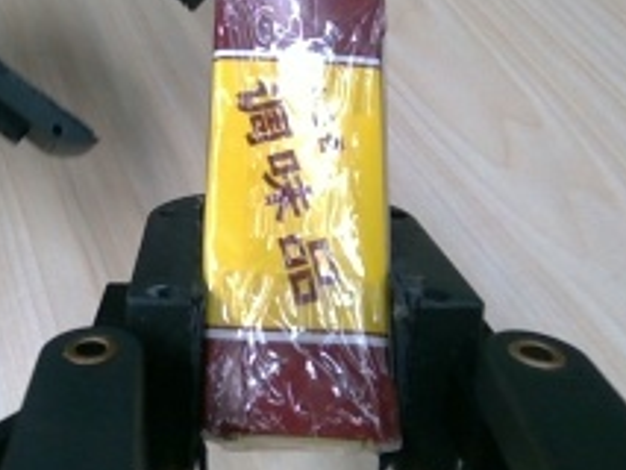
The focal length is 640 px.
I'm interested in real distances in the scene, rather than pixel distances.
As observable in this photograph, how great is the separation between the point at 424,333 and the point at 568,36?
24.0 cm

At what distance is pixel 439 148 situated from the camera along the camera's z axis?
256 millimetres

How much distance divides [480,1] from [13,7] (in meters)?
0.227

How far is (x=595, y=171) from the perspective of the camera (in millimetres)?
249

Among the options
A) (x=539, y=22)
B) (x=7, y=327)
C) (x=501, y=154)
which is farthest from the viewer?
(x=539, y=22)

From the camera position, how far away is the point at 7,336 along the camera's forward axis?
223mm

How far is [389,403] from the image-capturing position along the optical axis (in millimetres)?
81

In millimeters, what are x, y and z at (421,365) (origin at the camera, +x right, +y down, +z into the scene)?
(12, 15, 80)

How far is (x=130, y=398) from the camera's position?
62 mm

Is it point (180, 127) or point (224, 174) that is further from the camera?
point (180, 127)

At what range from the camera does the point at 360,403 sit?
0.263 ft

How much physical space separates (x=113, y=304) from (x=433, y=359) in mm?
41

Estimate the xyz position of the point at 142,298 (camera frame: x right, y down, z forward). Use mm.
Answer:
(-20, 7, 74)

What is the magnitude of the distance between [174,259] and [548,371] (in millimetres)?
45

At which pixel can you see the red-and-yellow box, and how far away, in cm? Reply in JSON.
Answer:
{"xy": [298, 212], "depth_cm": 8.6}

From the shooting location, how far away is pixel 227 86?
0.293 feet

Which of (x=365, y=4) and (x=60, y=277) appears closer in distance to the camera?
(x=365, y=4)

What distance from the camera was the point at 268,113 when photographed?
8.9 centimetres
